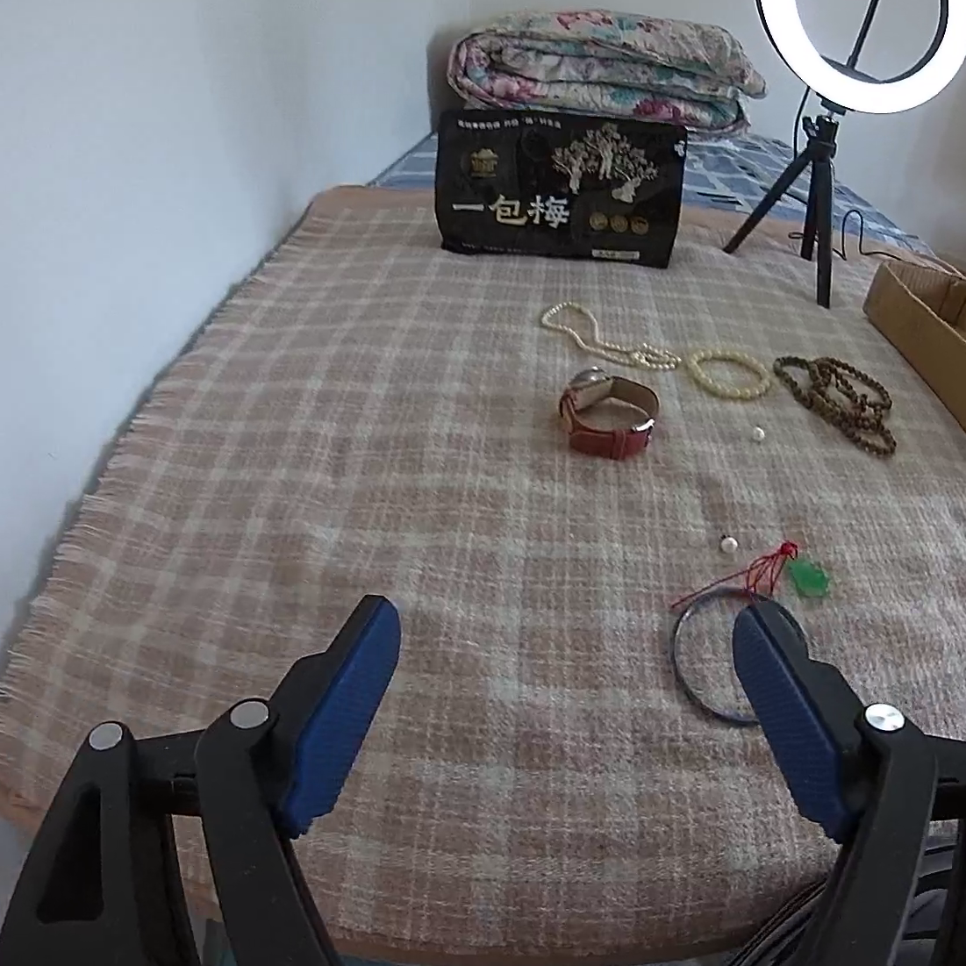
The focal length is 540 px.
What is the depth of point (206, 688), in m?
0.193
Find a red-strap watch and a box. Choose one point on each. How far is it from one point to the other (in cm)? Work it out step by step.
Red-strap watch: pixel (590, 384), depth ≈ 33.0 cm
Box: pixel (532, 182), depth ≈ 46.2 cm
Gap in the image plane ≈ 22.1 cm
Depth gap = 46.2 - 33.0 = 13.2 cm
Total distance = sqrt(gap in the image plane^2 + depth gap^2) = sqrt(22.1^2 + 13.2^2) = 25.7 cm
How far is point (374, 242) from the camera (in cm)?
51.9
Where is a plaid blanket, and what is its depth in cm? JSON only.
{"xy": [356, 428], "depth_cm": 31.7}
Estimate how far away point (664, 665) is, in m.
0.228
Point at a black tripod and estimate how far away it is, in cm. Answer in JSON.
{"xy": [819, 151], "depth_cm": 44.1}
